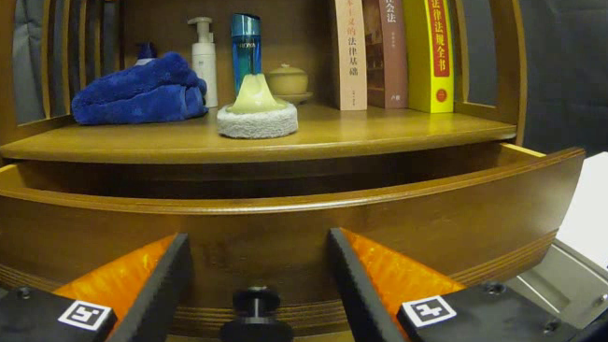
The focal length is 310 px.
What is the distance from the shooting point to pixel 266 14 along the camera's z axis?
0.522 meters

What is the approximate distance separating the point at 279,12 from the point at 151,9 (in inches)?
10.52

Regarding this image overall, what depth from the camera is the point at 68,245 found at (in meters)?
0.144

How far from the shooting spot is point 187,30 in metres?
0.508

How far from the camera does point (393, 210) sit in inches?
6.40

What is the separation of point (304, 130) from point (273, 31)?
355 mm

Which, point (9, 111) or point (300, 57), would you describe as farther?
point (300, 57)

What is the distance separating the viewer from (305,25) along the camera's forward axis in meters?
0.542

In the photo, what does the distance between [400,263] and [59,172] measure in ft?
1.181

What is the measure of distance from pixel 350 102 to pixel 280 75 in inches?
5.45

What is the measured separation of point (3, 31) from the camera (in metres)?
0.170

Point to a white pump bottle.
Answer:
(205, 59)

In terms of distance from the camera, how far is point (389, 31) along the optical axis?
403 millimetres

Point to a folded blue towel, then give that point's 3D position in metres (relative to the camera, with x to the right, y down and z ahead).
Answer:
[137,92], at (-0.218, -0.114, 0.347)

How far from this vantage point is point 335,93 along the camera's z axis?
491 mm

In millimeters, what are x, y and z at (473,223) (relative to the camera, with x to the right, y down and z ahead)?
(113, 45, 179)

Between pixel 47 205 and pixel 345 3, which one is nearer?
pixel 47 205

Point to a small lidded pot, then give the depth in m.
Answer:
[289, 81], 0.494 m

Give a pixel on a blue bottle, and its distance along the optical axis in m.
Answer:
(245,47), 0.482 m

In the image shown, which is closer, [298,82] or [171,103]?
[171,103]

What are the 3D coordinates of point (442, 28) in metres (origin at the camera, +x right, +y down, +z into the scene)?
(0.200, -0.209, 0.347)

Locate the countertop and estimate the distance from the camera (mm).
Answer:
[378, 134], 279 mm

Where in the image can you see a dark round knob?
(256, 320)
